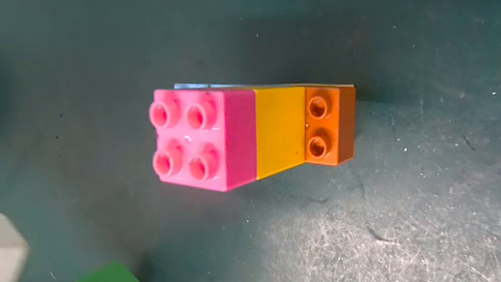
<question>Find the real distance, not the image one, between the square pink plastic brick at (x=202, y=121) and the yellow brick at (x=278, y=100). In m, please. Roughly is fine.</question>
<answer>0.04</answer>
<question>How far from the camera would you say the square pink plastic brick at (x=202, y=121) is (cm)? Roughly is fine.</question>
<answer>14</answer>
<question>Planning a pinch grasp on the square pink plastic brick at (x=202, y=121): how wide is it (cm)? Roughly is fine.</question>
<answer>4</answer>
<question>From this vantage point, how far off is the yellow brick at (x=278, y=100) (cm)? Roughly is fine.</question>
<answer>17</answer>
